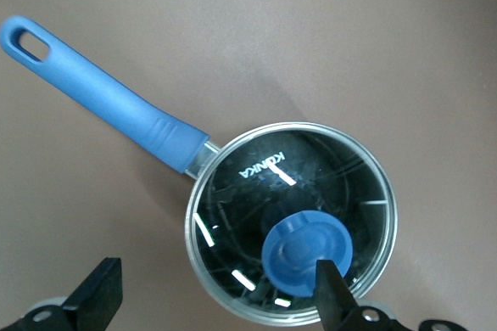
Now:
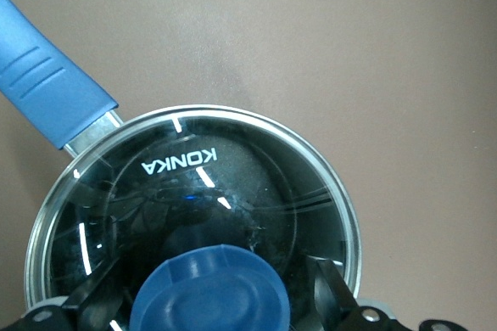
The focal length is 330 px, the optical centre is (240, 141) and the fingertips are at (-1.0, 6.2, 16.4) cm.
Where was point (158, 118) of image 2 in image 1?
[240, 140]
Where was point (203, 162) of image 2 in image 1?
[276, 162]
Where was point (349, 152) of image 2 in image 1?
[376, 117]
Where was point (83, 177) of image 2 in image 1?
[205, 190]
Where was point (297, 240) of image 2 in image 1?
[349, 194]
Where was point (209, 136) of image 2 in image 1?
[274, 141]
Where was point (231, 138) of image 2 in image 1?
[289, 138]
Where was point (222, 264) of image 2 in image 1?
[306, 221]
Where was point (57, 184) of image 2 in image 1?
[192, 200]
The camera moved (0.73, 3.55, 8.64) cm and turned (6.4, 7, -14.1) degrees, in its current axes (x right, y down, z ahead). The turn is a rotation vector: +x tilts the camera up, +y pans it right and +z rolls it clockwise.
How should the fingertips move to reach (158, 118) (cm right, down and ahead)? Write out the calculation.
In image 1: (240, 140)
Lens distortion: small
Without the rotation = (240, 140) rotated by (-6.4, -7, 14.1) degrees = (195, 172)
Shift in y = 172 - 118 = 54 px
Pixels from centre = 172 - 141 = 31 px
Depth = (focal length * move down - pixels from centre * move ahead) / shift = (330 * 3.55 - 31 * 8.64) / 54 = (1171.5 - 267.84) / 54 = 903.66 / 54 = 16.7 cm
Right of the camera = (x - centre x) * depth / focal length = (158 - 240) * 16.7 / 330 = -4.1 cm
Down from the camera = (y - centre y) * depth / focal length = (118 - 141) * 16.7 / 330 = -1.2 cm
Offset = (right, down, depth) - fingertips = (-4.1, -1.2, 16.7) - (-1.0, 6.2, 16.4) = (-3.1, -7.4, 0.3) cm
Between the fingers? no
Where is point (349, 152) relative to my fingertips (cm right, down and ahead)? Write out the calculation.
In image 1: (376, 117)
Lens distortion: small
Without the rotation = (376, 117) rotated by (-6.4, -7, 14.1) degrees = (329, 182)
Shift in y = 182 - 152 = 30 px
Pixels from centre = 182 - 141 = 41 px
Depth = (focal length * move down - pixels from centre * move ahead) / shift = (330 * 3.55 - 41 * 8.64) / 30 = (1171.5 - 354.24) / 30 = 817.26 / 30 = 27.2 cm
Right of the camera = (x - centre x) * depth / focal length = (349 - 240) * 27.2 / 330 = 9.0 cm
Down from the camera = (y - centre y) * depth / focal length = (152 - 141) * 27.2 / 330 = 0.9 cm
Offset = (right, down, depth) - fingertips = (9.0, 0.9, 27.2) - (-1.0, 6.2, 16.4) = (10.0, -5.3, 10.8) cm
Between the fingers? no
